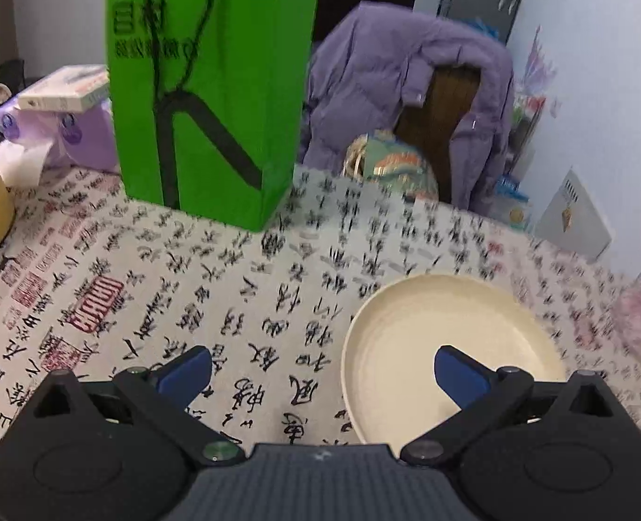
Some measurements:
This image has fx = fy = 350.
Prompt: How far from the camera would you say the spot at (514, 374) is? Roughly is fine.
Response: about 9 cm

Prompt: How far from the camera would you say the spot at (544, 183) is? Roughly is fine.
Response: about 132 cm

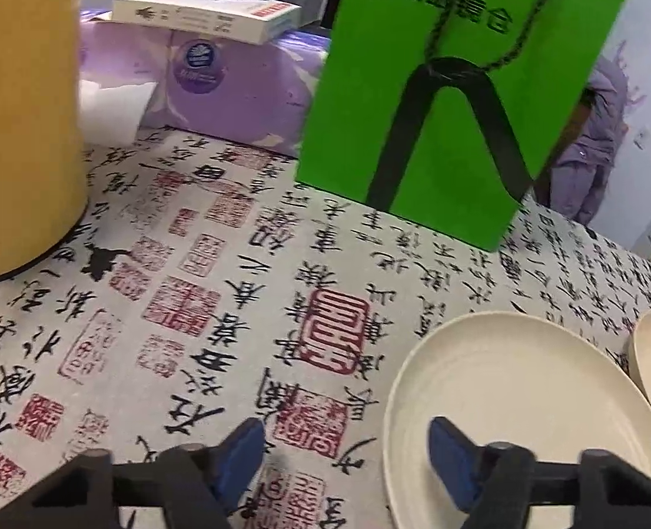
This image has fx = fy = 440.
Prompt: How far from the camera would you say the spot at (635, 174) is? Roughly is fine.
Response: about 141 cm

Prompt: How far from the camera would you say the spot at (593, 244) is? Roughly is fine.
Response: about 42 cm

